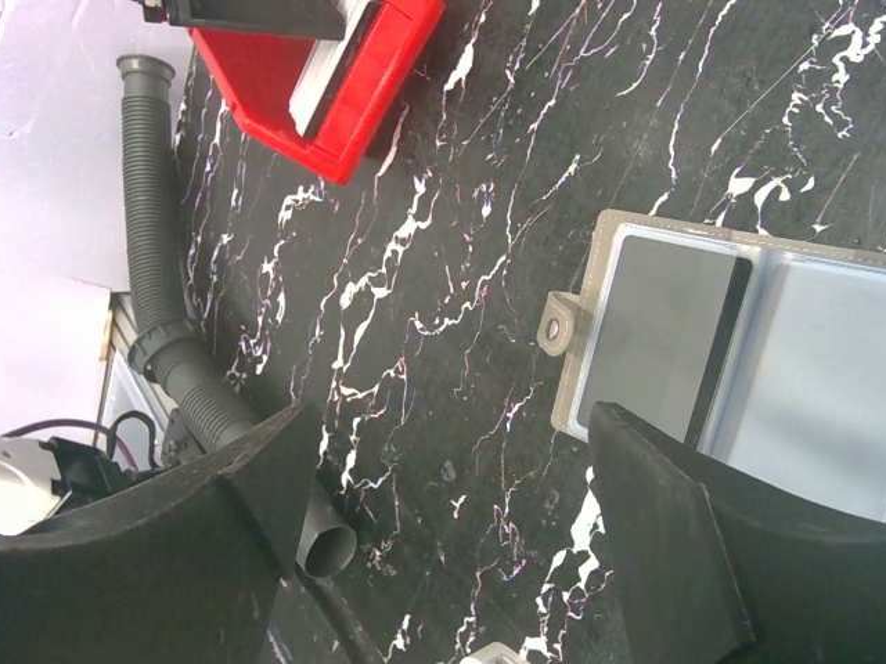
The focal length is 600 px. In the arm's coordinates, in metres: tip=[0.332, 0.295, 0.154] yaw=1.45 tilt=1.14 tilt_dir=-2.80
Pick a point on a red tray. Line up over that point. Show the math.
Red tray: at (254, 61)
Going straight down, the gripper lands at: (670, 400)
Offset right in the picture ≈ -0.243 m
Offset up in the picture ≈ 0.214 m
Picture right, in the arm's axes = (cos(yaw), sin(yaw)) = (cos(1.45), sin(1.45)) = (0.121, 0.993)
Picture up, in the arm's axes = (-sin(yaw), cos(yaw)) = (-0.993, 0.121)
Move = offset right × picture right + offset up × picture up = -0.243 × (0.121, 0.993) + 0.214 × (-0.993, 0.121) = (-0.242, -0.215) m
Target = tip + move = (0.332, 0.295) + (-0.242, -0.215) = (0.090, 0.080) m
Length of the move = √((-0.242)² + (-0.215)²) = 0.324 m
Already lined up (within 0.02 m)? 0.324 ≥ 0.02, so no
